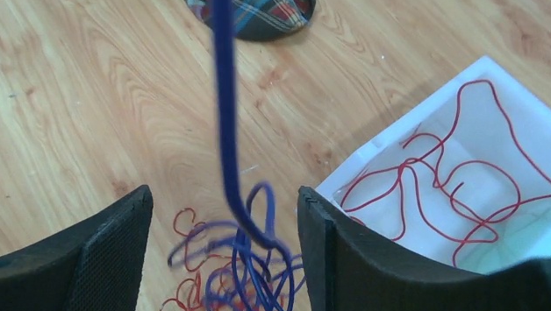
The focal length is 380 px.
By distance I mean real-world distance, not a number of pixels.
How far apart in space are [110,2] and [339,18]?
23.9cm

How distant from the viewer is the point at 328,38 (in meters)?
0.39

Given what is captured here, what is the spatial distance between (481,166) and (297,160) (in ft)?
0.52

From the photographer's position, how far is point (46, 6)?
359 millimetres

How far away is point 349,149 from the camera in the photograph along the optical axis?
0.34m

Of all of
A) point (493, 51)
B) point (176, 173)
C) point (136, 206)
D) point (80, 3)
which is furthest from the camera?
point (493, 51)

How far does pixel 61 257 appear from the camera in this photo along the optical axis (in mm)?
75

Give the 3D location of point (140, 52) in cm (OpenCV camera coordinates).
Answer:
(-13.1, -10.0, 35.3)

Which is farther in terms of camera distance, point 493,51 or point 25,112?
point 493,51

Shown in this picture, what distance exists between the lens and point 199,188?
307 millimetres

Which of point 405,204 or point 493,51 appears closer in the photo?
point 405,204

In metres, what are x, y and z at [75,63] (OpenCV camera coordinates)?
(-0.189, -0.087, 0.338)

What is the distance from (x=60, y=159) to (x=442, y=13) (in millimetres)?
413

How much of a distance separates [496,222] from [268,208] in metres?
0.19

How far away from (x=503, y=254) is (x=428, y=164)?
0.10 metres

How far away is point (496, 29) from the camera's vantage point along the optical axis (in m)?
0.42

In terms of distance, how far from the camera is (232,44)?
0.36 m

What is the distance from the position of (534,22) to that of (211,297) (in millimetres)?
445

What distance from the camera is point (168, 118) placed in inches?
12.93

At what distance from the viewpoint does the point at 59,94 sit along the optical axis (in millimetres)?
323

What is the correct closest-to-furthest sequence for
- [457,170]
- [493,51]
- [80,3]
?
[457,170], [80,3], [493,51]

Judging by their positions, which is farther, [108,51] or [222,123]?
[108,51]

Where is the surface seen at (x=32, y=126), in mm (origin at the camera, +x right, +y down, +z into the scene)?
(-211, -25, 308)
